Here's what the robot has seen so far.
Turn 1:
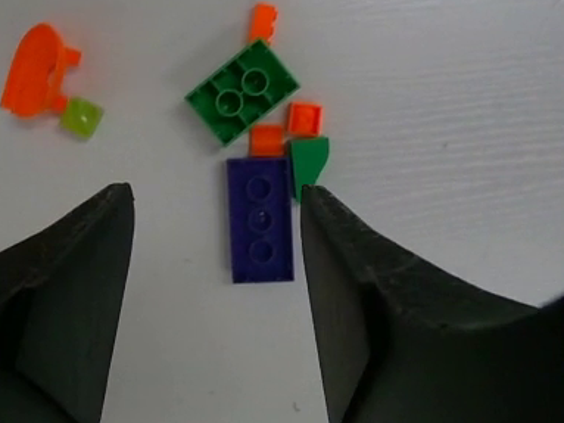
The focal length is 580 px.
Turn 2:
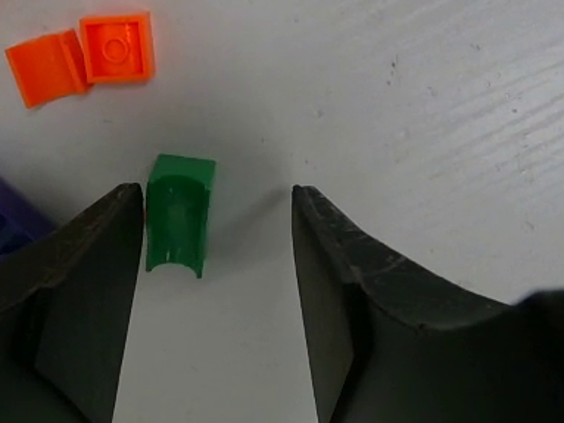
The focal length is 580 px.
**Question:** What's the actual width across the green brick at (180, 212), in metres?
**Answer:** roughly 0.016 m

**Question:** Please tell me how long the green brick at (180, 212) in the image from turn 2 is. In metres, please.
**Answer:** roughly 0.028 m

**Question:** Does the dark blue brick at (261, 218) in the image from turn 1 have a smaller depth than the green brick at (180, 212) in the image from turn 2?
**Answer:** no

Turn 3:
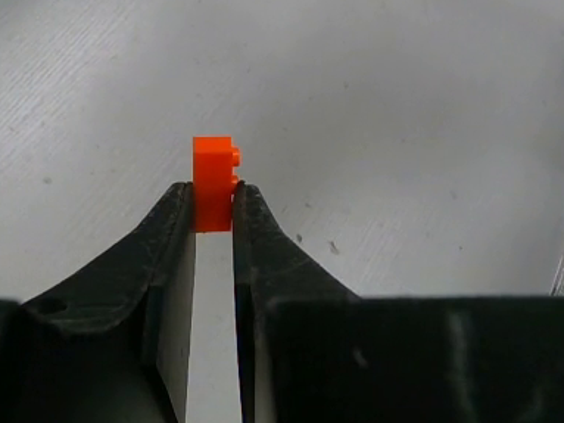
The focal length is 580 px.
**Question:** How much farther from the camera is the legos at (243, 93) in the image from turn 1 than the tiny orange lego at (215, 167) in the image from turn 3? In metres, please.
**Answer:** 0.143 m

